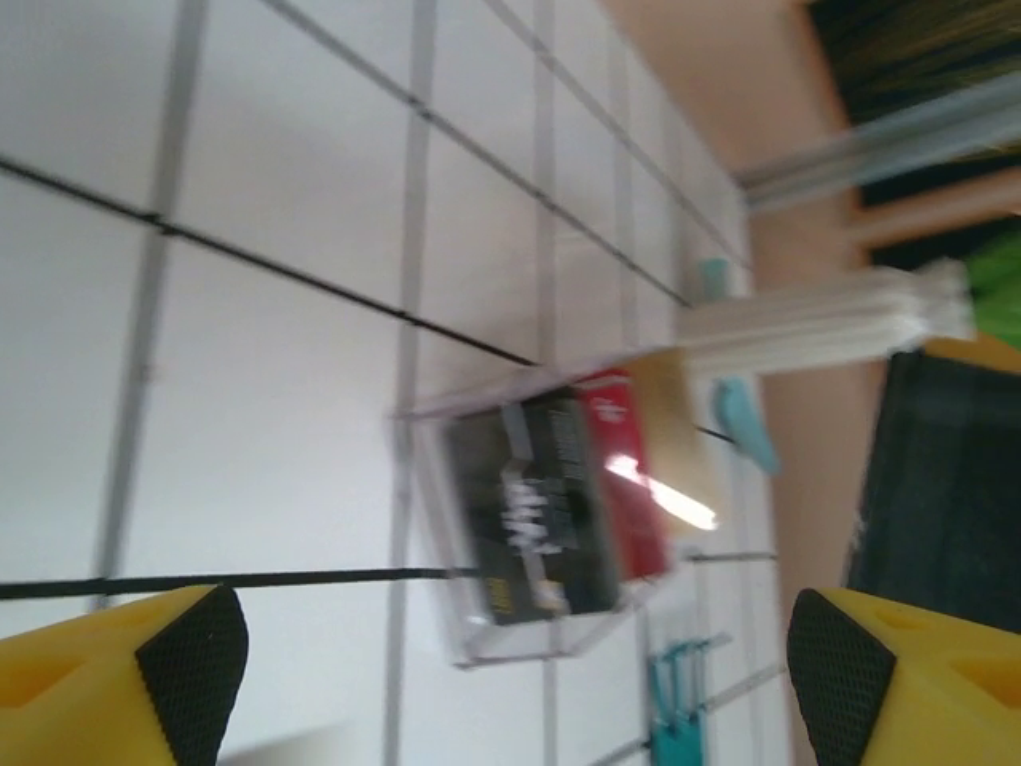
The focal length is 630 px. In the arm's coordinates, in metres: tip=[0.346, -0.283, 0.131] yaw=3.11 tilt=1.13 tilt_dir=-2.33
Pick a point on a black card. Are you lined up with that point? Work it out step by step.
Black card: pixel (528, 513)
Spot straight below the gripper: (135, 594)
Offset right in the image ≈ 0.124 m
Offset up in the image ≈ 0.028 m
Image right, in the arm's axes = (cos(yaw), sin(yaw)) = (cos(3.11), sin(3.11)) = (-1.000, 0.032)
Image up, in the arm's axes = (-sin(yaw), cos(yaw)) = (-0.032, -1.000)
Move = offset right × image right + offset up × image up = 0.124 × (-1.000, 0.032) + 0.028 × (-0.032, -1.000) = (-0.125, -0.024) m
Goal = tip + move = (0.346, -0.283) + (-0.125, -0.024) = (0.221, -0.307) m
Distance to move = √((-0.125)² + (-0.024)²) = 0.127 m
Lined up (within 0.02 m)? 0.127 ≥ 0.02, so no
